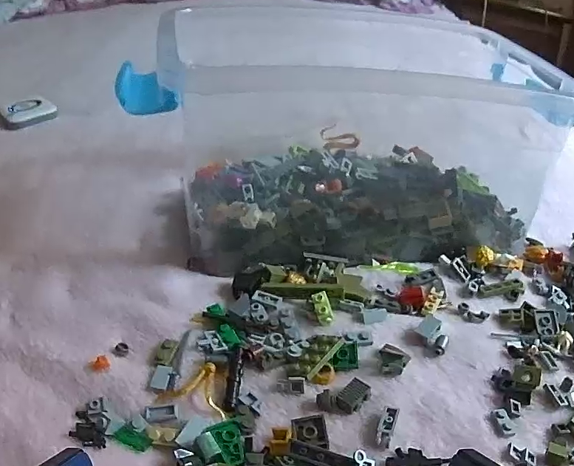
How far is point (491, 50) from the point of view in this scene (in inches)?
17.08

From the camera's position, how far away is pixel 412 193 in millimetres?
340

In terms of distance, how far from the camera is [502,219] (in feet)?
1.198

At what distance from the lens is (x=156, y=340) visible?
0.940 ft

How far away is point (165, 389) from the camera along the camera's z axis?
0.257 m

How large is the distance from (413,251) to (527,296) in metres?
0.085

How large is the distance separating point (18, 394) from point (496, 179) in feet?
1.021

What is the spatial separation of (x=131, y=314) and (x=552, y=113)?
0.939 ft

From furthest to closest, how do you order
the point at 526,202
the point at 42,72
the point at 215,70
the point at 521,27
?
the point at 521,27, the point at 42,72, the point at 526,202, the point at 215,70

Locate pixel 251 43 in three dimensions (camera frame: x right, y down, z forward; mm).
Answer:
(-27, -152, 425)

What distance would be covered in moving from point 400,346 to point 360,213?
0.292 ft

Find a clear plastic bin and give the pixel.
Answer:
[356, 127]

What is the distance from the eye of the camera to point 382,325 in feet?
1.006

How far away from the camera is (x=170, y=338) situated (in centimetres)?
28.8

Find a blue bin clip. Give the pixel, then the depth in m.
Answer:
(141,91), 0.332 m

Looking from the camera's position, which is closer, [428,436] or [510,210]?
[428,436]

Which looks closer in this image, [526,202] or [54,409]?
[54,409]

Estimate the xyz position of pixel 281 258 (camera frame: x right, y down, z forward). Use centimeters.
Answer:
(-0.4, 1.6, 34.7)

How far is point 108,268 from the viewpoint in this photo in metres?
0.341
